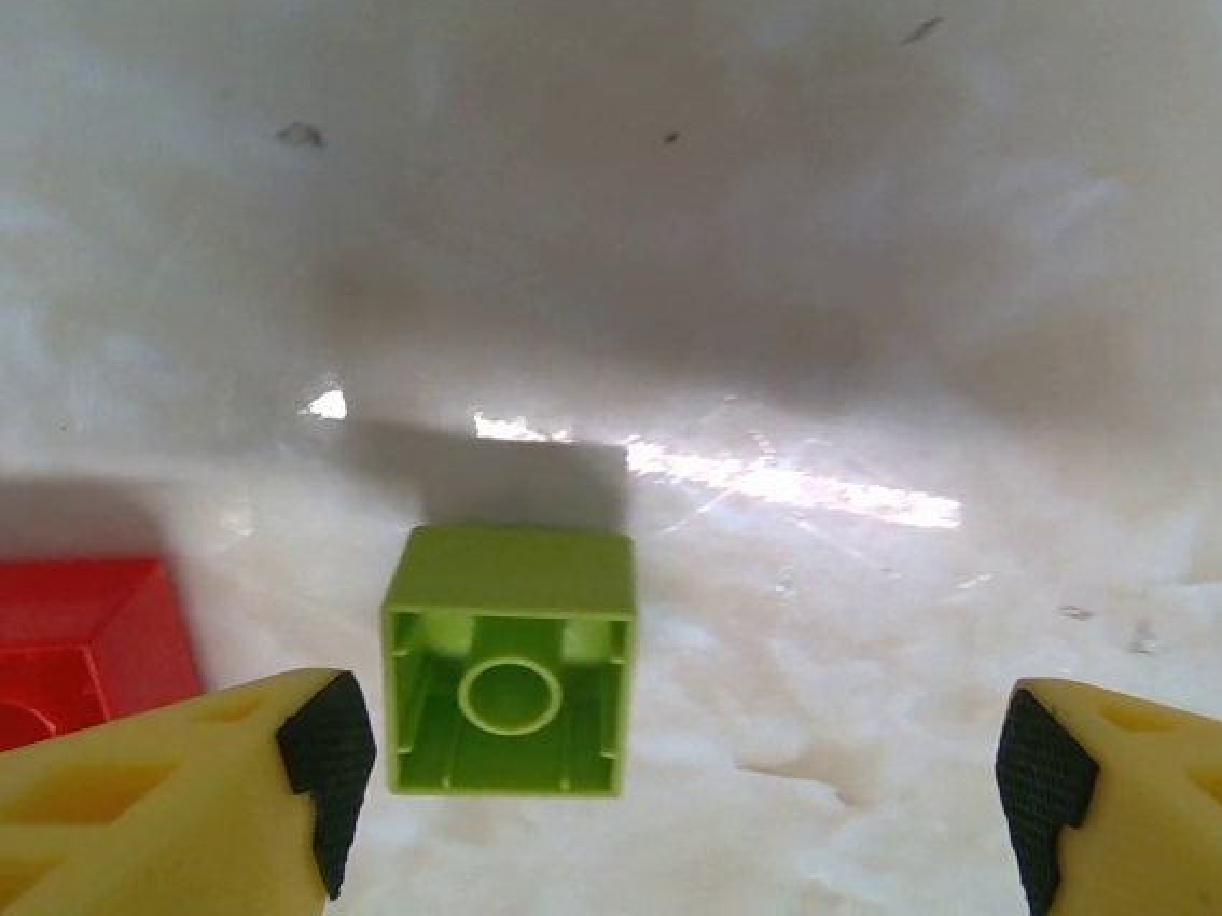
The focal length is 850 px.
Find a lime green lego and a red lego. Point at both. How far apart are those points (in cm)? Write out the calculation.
Lime green lego: at (509, 623), depth ≈ 11.0 cm
Red lego: at (93, 634), depth ≈ 10.7 cm
Gap across the image ≈ 5.3 cm
Depth gap = 11.0 − 10.7 = 0.3 cm
Distance = √(gap across the image² + depth gap²) = √(5.3² + 0.3²) = 5.3 cm
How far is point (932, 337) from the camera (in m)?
0.120
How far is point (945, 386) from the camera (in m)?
0.123
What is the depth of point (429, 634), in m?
0.114
